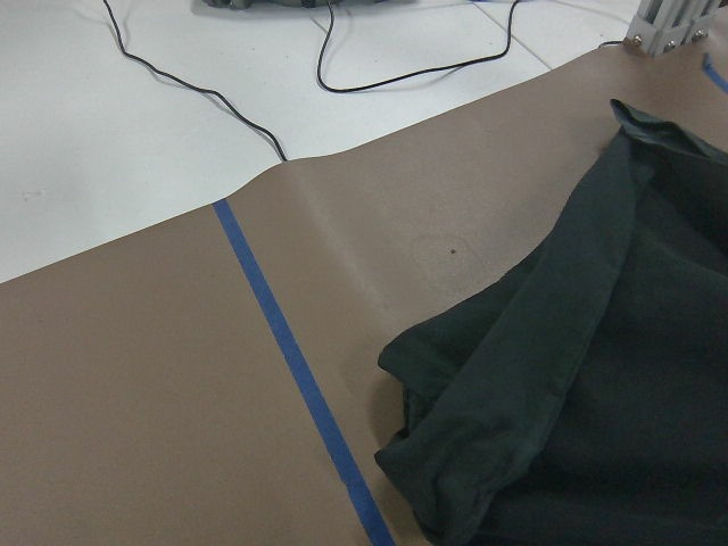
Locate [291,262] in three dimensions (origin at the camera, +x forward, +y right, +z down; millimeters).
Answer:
(342, -47, -9)

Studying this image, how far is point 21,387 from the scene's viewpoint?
0.302 metres

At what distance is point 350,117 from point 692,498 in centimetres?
45.7

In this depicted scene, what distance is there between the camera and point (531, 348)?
0.279 meters

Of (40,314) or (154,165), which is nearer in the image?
(40,314)

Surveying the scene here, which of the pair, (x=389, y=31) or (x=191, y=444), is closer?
(x=191, y=444)

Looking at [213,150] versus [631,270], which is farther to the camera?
[213,150]

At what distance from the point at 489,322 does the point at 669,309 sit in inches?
4.23

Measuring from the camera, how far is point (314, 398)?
29.2cm

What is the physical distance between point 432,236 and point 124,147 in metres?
0.380

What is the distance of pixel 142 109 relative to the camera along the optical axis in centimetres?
59.0

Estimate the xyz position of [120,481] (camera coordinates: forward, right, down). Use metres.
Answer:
(0.272, -0.126, 0.106)

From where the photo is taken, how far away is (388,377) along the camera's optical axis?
11.71 inches

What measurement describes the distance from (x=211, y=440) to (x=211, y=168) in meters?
0.330

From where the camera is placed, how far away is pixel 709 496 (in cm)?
25.3

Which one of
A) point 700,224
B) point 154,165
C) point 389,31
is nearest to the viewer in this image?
point 700,224

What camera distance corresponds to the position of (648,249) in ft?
1.087

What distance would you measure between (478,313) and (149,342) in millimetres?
194

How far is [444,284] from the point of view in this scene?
0.330 m

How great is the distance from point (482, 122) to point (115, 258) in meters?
0.283

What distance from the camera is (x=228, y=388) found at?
0.297 meters

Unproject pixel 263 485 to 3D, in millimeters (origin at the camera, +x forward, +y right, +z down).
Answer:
(268, -51, 106)

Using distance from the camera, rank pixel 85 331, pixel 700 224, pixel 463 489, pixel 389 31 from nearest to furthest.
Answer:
pixel 463 489, pixel 85 331, pixel 700 224, pixel 389 31
